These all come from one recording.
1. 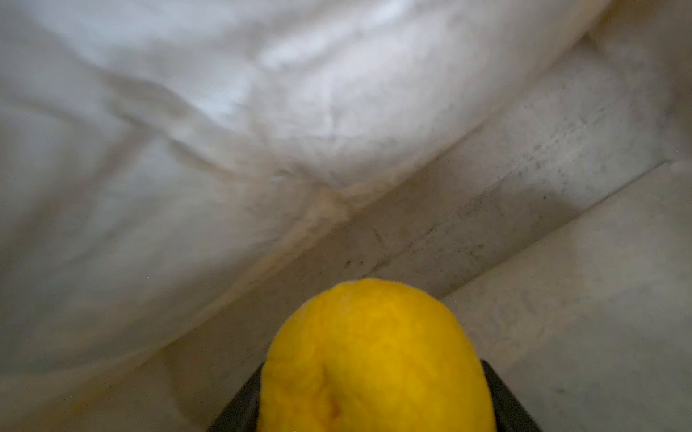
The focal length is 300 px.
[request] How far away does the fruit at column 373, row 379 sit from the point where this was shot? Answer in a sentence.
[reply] Relative to the camera, the fruit at column 373, row 379 sits at a depth of 7.0cm.
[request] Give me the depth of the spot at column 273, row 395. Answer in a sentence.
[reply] By my estimate, the spot at column 273, row 395 is 7.6cm from the camera.
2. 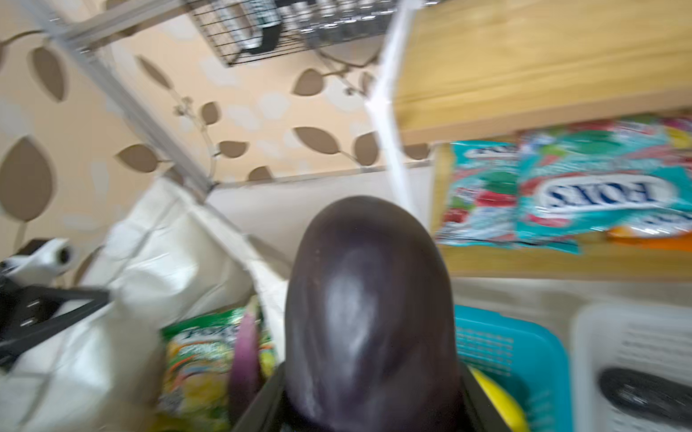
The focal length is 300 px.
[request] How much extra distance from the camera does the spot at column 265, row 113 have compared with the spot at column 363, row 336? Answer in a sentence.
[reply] Compared with the spot at column 363, row 336, the spot at column 265, row 113 is farther from the lens by 63.9cm.
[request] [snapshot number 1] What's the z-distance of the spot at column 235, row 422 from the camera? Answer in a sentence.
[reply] The distance between the camera and the spot at column 235, row 422 comes out to 7.1cm.
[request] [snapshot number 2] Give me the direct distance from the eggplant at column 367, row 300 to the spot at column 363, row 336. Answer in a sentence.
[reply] The straight-line distance between the eggplant at column 367, row 300 and the spot at column 363, row 336 is 0.7cm.
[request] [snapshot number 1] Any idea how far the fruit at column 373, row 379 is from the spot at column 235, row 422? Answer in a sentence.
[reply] A string stretched from the fruit at column 373, row 379 to the spot at column 235, row 422 would measure 3.2cm.
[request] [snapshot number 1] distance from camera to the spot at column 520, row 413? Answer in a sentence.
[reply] By my estimate, the spot at column 520, row 413 is 6.9cm from the camera.
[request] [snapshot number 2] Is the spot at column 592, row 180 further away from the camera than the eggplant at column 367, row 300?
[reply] yes
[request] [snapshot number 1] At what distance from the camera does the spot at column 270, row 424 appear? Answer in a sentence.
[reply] The distance between the camera and the spot at column 270, row 424 comes out to 7.3cm.
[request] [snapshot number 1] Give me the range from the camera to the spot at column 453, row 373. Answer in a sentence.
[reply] The spot at column 453, row 373 sits 7.0cm from the camera.
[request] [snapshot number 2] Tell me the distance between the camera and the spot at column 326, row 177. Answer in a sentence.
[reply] The spot at column 326, row 177 appears at a camera distance of 76.3cm.
